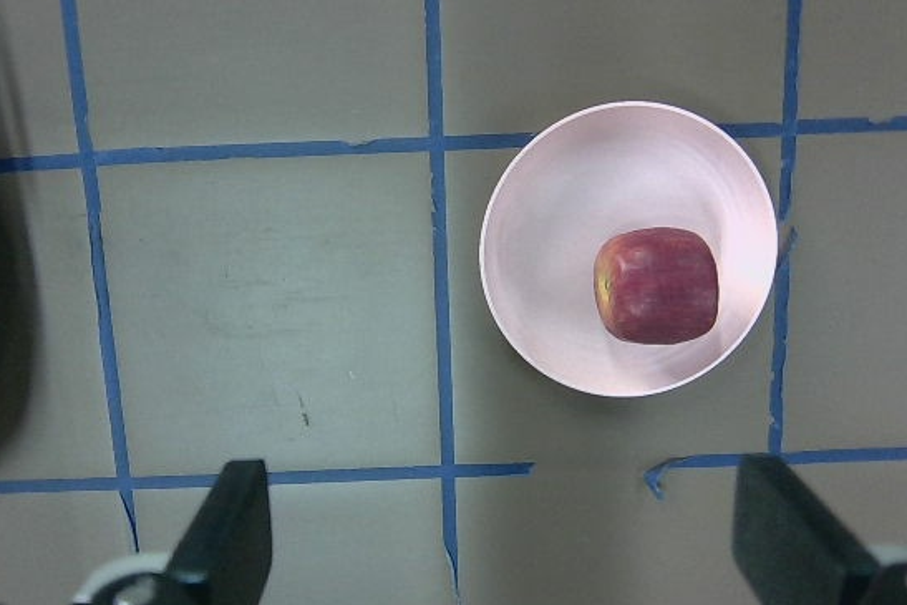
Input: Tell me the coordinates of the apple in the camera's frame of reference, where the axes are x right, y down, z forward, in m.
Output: 0.125, -0.009, 0.463
